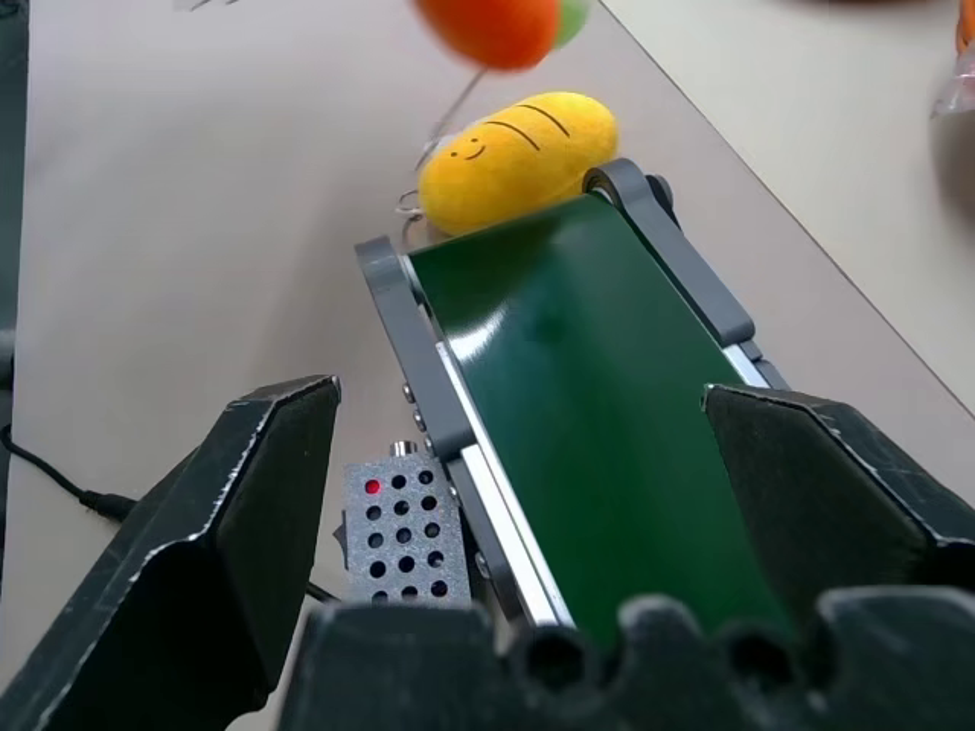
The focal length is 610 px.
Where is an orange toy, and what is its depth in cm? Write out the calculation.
Position in the image: (503, 34)
Opposite edges: (441, 35), (555, 35)
Size in pixels = 555 − 441 = 114 px
Physical size ≈ 3.9 cm
Depth = focal length × physical size / size in pixels = 610 × 3.9 / 114 = 20.9 cm
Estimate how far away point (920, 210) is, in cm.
30.2
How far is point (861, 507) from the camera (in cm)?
6.5
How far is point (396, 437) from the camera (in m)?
0.252
